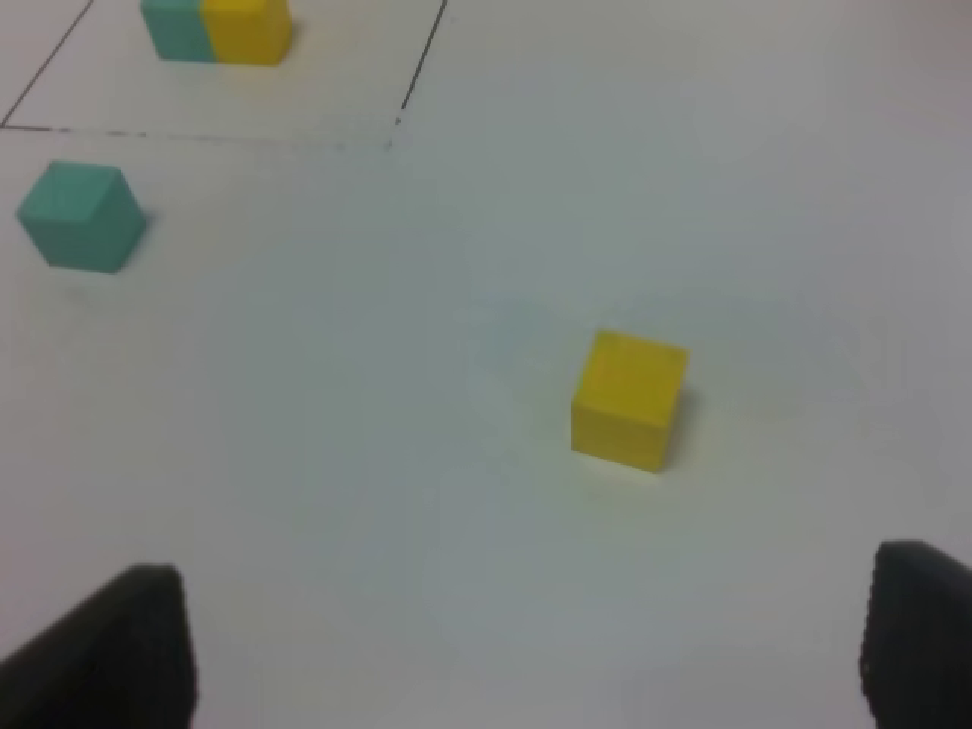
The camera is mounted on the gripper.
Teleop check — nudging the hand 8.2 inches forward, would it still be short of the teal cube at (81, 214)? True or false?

true

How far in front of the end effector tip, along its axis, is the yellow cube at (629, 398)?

about 9.3 inches

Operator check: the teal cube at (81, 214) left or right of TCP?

left

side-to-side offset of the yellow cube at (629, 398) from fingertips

right: 2.4 inches

